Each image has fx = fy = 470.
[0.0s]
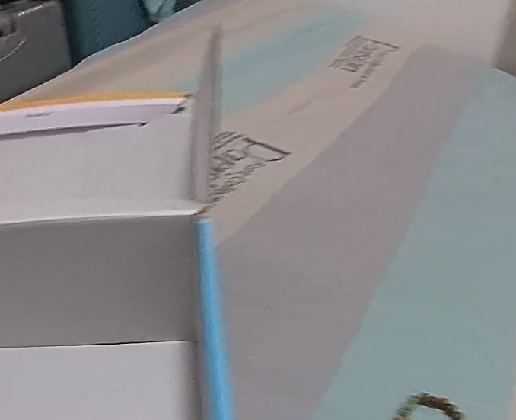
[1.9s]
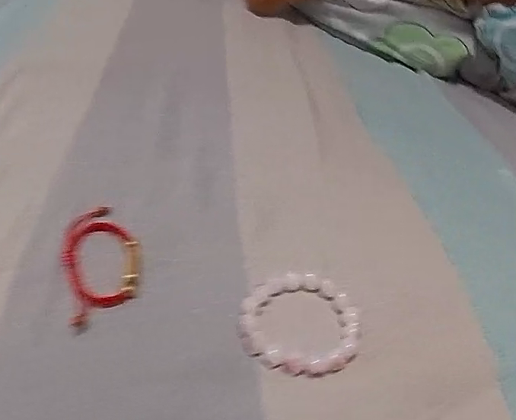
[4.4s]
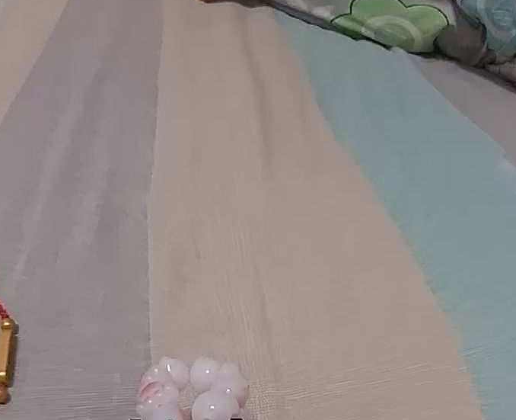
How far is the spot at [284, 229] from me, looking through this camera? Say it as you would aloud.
Two hundred seventy-five millimetres
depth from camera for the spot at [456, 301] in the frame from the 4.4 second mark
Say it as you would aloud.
Two hundred forty-one millimetres
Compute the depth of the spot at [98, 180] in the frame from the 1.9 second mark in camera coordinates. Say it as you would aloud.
Three hundred fifty-five millimetres
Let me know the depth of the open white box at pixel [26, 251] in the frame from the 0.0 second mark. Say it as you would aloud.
Two hundred seventy-four millimetres
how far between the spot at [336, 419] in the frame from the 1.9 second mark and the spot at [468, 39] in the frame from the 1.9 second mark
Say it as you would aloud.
Six hundred five millimetres
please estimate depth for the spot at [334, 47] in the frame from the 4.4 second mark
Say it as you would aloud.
Five hundred forty-one millimetres
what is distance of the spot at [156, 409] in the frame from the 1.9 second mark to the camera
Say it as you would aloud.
Two hundred thirteen millimetres
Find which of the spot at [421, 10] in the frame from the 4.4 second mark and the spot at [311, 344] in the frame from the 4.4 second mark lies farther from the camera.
The spot at [421, 10] in the frame from the 4.4 second mark
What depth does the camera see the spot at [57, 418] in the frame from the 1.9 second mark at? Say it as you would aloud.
Two hundred millimetres
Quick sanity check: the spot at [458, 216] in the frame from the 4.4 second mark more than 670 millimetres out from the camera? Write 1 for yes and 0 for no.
0
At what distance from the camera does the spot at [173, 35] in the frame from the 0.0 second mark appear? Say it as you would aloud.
Nine hundred sixty-six millimetres
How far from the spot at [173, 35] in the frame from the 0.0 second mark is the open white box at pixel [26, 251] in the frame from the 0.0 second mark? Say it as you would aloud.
Eight hundred four millimetres
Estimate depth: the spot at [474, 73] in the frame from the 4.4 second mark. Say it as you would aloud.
Five hundred thirty-nine millimetres
